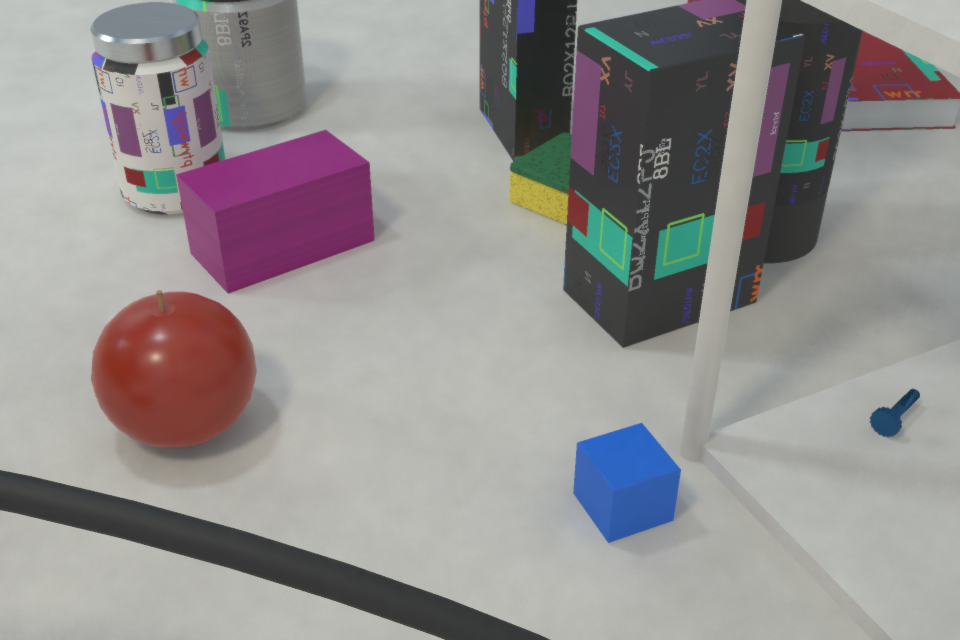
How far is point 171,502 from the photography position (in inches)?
19.88

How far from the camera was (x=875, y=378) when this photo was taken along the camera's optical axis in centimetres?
56.3

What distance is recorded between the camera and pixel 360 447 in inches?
21.06

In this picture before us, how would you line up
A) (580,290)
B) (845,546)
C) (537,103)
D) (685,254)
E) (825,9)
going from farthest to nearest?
(537,103) → (580,290) → (685,254) → (845,546) → (825,9)

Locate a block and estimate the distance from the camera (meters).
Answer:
(277, 209), 0.631 meters

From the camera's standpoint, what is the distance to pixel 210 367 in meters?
0.498

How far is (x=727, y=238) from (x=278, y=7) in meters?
0.434

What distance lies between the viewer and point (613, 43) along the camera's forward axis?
0.528m

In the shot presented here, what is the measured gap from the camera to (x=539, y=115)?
29.52 inches

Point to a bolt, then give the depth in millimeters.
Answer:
(892, 417), 518 millimeters

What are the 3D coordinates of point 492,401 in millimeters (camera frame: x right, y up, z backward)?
(6, -42, -563)

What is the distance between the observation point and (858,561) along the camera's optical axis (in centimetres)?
46.5

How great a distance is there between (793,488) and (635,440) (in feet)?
0.252

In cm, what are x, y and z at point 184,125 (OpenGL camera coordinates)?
(-18.1, 11.9, -67.5)

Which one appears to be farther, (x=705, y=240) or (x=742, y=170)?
(x=705, y=240)

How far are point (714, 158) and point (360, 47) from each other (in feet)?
1.518

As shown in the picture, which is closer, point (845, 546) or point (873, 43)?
point (845, 546)

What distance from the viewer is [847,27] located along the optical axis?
0.585 meters

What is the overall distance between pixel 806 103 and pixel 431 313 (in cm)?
23.7
